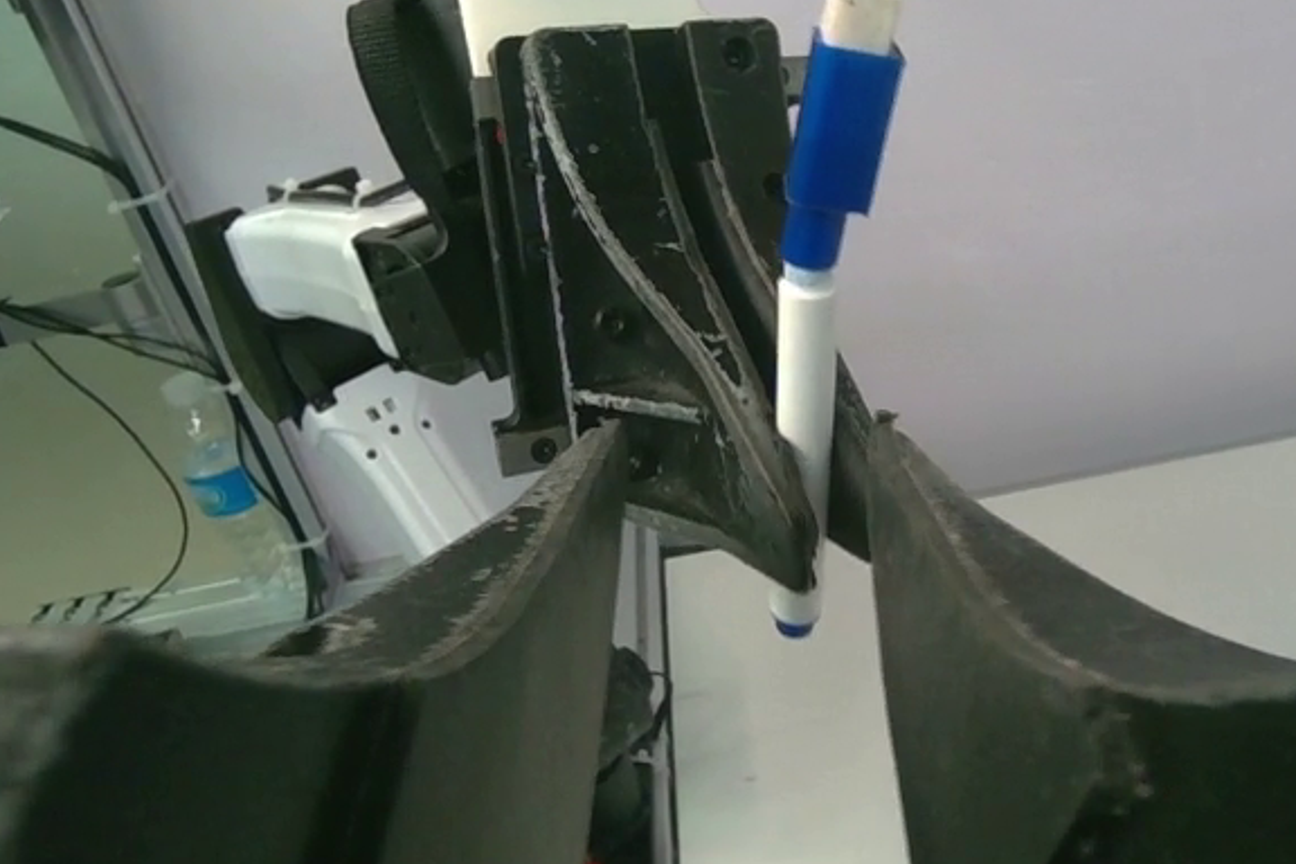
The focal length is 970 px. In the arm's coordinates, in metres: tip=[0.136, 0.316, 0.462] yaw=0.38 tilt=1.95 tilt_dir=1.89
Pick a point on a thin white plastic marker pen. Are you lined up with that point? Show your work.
Thin white plastic marker pen: pixel (851, 82)
Spot straight below the gripper: (756, 492)
Offset right in the image: about 0.023 m
Offset up in the image: about 0.003 m
Image right, in the arm's axes = (cos(yaw), sin(yaw)) = (cos(0.38), sin(0.38)) = (0.929, 0.371)
Image up, in the arm's axes = (-sin(yaw), cos(yaw)) = (-0.371, 0.929)
Move = offset right * image right + offset up * image up = 0.023 * (0.929, 0.371) + 0.003 * (-0.371, 0.929) = (0.020, 0.011) m
Target = tip + move = (0.136, 0.316) + (0.020, 0.011) = (0.156, 0.327) m
Distance to move = sqrt(0.020^2 + 0.011^2) = 0.023 m
Lined up (within 0.02 m)? 0.023 >= 0.02, so no
